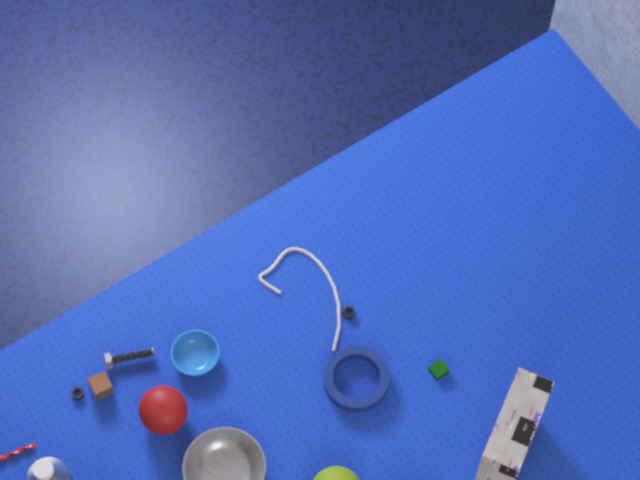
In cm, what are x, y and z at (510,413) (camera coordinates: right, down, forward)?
(28.1, 25.6, 233.5)

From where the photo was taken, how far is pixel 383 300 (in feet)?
8.57

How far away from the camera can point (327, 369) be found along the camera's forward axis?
8.325 ft

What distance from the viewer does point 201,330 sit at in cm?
256.6

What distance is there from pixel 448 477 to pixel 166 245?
1064mm

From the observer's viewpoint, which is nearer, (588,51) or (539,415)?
(539,415)

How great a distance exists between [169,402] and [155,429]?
1.91 inches

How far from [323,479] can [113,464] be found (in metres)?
0.34

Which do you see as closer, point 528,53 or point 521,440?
point 521,440

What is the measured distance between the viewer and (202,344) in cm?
257.6

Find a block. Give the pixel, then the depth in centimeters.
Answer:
(438, 369), 254.8 centimeters

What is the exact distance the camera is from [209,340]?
2569 millimetres

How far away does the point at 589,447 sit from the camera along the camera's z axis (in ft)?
8.22

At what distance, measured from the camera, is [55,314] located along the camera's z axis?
10.748 ft

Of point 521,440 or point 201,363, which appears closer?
point 521,440

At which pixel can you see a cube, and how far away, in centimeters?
[100, 385], 252.1 centimeters

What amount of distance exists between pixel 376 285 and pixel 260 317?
20.0 centimetres

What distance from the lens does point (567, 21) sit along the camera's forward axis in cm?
276.7

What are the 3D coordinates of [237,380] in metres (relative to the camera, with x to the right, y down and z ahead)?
(-0.133, 0.227, 2.556)
